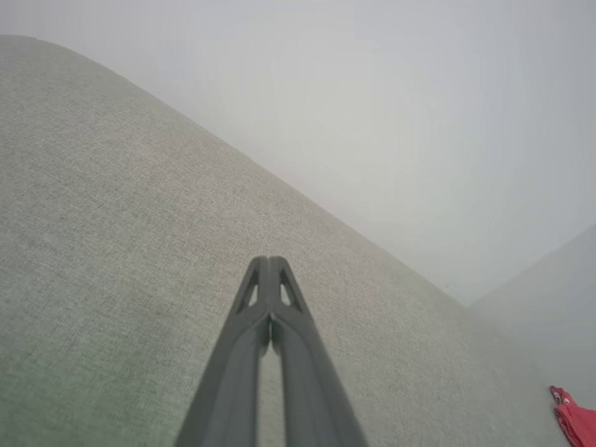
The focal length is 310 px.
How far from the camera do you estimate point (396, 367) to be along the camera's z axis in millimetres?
283

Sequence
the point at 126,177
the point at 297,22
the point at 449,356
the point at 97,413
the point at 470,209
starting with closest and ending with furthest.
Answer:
1. the point at 97,413
2. the point at 126,177
3. the point at 449,356
4. the point at 297,22
5. the point at 470,209

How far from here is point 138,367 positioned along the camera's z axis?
0.515 feet

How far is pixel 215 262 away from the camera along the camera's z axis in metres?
0.235

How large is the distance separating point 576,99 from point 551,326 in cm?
62.8

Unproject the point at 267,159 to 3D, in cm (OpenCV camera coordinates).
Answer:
(-6.1, -12.9, 61.3)

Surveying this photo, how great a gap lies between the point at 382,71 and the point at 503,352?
1.606ft

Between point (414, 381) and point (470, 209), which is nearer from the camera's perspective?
point (414, 381)

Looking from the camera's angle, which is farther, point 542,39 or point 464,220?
point 464,220

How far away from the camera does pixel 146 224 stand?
0.220 m

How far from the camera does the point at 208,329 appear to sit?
19.4 centimetres

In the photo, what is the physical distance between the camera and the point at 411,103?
55.5 centimetres

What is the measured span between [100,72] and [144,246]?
29.8cm

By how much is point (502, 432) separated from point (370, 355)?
18.5 cm

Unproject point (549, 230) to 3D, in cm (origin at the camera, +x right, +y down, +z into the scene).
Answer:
(55.7, 1.6, 70.6)

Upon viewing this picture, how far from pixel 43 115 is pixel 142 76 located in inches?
13.56

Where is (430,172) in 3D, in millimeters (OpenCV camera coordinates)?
(265, -103, 628)

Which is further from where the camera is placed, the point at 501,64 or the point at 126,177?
the point at 501,64

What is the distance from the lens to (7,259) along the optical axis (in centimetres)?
14.9

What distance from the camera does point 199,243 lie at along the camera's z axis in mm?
239

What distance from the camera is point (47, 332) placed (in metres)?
0.141

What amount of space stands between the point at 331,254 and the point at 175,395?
225 mm

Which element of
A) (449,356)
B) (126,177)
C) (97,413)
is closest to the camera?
(97,413)
